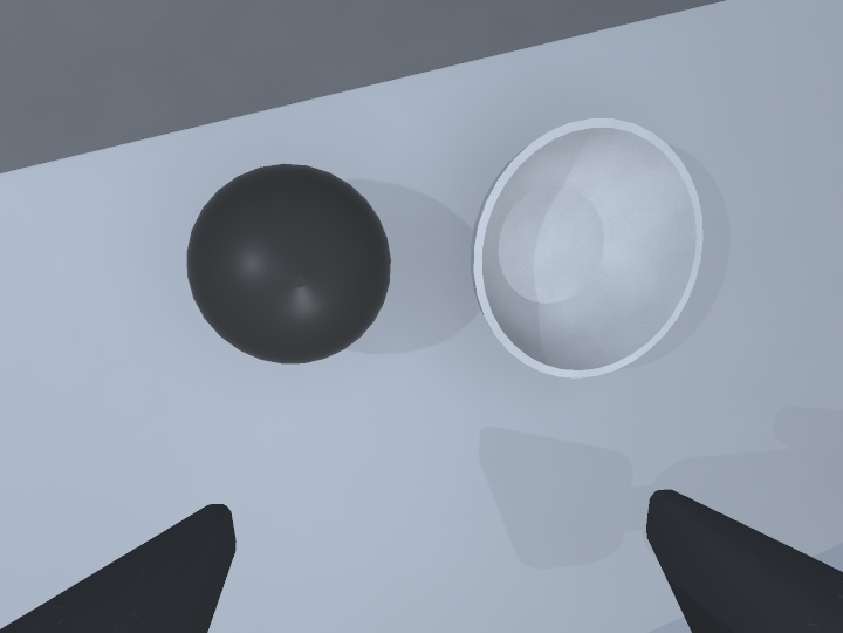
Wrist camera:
[request] How far ahead of the fingertips is the ball at (288, 264), measured along the gripper's pointing direction? Don't use digits.
[reply] four centimetres
[request] Left or right: where is the ball at (288, 264) relative to the jaws?
[reply] left
[request] With a tolerance of 5 centimetres, is the gripper pointed at the bowl at (587, 247)?
[reply] no
[request] up or down, tool frame, gripper line to the ball at (288, 264), how far
Don't use digits.
[reply] up by five centimetres
[request] How much lateral travel brings the tool tip in line with the surface at (644, 571)? Don't use digits.
[reply] right by eleven centimetres
